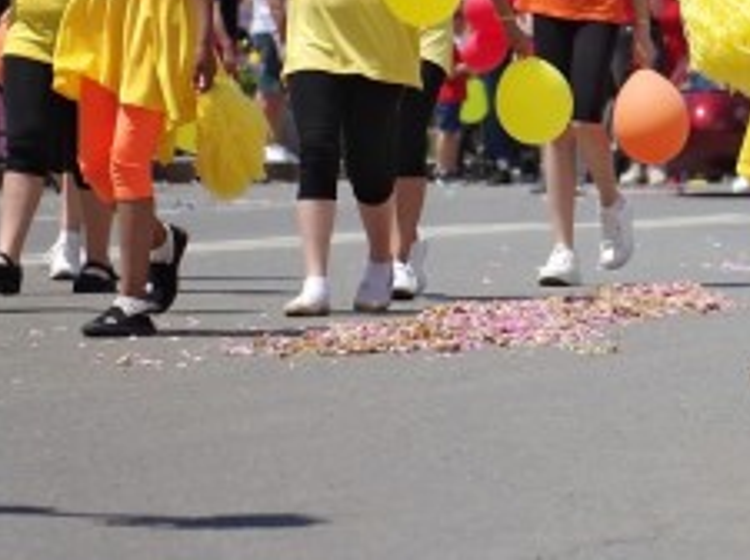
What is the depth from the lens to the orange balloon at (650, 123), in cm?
1373.4
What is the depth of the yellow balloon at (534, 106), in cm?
1584.4
